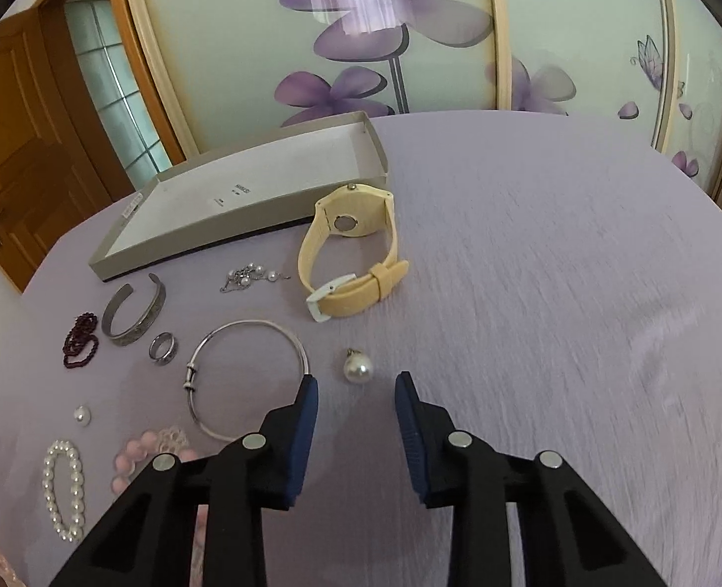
### Depth order question: does the spot at column 518, row 443 come after the spot at column 268, row 51 going away from the camera? Reply YES or NO.
NO

### Looking from the camera, how much further away is the spot at column 211, row 79 than the spot at column 518, row 324? (in inches)
About 15.6 in further away.

### Is the camera closer to the spot at column 184, row 196 than to the spot at column 356, row 400? Reply YES or NO.
NO

